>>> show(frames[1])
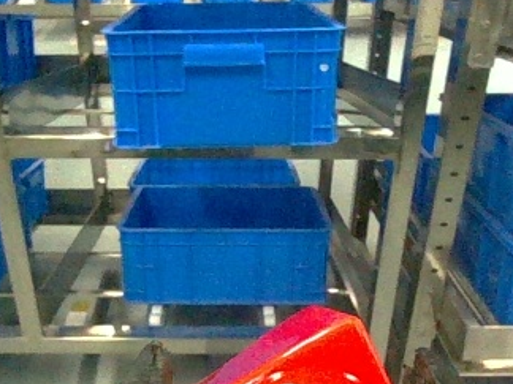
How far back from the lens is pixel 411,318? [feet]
4.1 feet.
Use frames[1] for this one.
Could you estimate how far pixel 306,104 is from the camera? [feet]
2.9 feet.
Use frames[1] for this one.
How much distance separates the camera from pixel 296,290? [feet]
4.3 feet.
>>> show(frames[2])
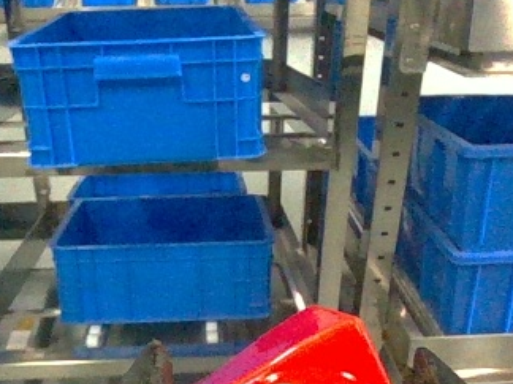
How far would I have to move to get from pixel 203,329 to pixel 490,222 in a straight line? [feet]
2.0 feet.
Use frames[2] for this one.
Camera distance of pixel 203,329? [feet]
4.2 feet.
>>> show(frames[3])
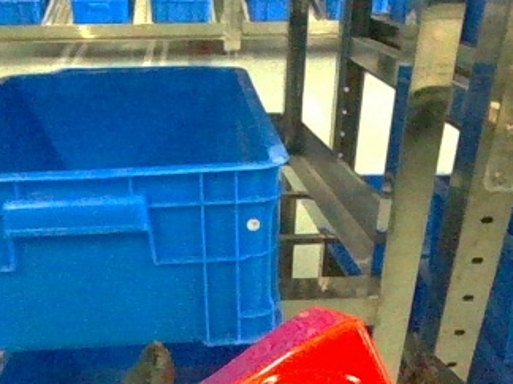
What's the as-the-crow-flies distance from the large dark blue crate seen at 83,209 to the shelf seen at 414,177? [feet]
1.0 feet.
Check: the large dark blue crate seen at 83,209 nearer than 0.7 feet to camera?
No.
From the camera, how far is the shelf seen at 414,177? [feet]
1.9 feet.
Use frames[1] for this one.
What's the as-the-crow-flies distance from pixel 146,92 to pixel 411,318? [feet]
2.3 feet.
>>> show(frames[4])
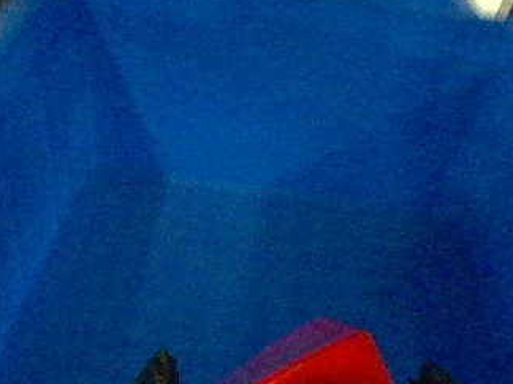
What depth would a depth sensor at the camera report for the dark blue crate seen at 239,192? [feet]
1.6 feet.
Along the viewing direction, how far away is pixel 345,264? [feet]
1.5 feet.
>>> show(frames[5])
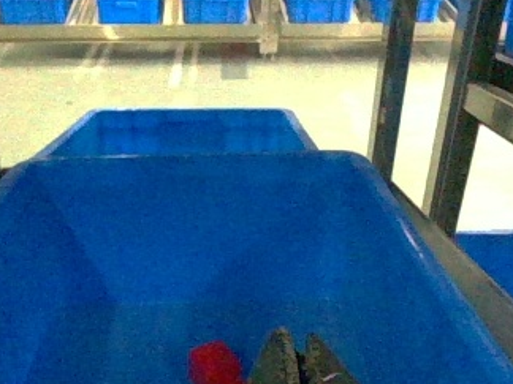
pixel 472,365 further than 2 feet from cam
No.
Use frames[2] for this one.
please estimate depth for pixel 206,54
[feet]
2.7 feet.
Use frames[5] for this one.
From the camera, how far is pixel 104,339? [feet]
2.0 feet.
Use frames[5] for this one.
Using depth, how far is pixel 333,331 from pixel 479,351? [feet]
1.0 feet.
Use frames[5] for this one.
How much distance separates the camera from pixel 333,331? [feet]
2.0 feet.
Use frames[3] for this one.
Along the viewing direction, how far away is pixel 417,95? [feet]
1.8 feet.
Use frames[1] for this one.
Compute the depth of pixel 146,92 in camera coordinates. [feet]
2.9 feet.
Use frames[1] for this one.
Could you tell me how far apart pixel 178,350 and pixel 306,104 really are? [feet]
1.9 feet.
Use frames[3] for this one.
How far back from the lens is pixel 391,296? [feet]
2.1 feet.
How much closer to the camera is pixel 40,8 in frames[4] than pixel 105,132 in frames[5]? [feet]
2.2 feet.
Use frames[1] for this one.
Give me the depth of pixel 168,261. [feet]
4.1 feet.
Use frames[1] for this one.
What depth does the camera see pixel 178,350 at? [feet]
4.0 feet.
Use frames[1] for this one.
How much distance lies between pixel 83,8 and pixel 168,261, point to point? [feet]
2.4 feet.
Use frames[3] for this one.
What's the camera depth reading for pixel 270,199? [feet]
1.6 feet.
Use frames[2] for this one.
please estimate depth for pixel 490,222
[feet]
3.3 feet.
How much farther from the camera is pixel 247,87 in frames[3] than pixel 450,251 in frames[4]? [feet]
1.0 feet.
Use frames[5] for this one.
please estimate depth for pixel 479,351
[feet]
1.1 feet.
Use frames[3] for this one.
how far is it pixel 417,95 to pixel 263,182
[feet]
0.6 feet.
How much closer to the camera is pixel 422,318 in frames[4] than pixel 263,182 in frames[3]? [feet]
0.2 feet.
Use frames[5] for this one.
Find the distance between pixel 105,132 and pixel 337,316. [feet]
1.8 feet.
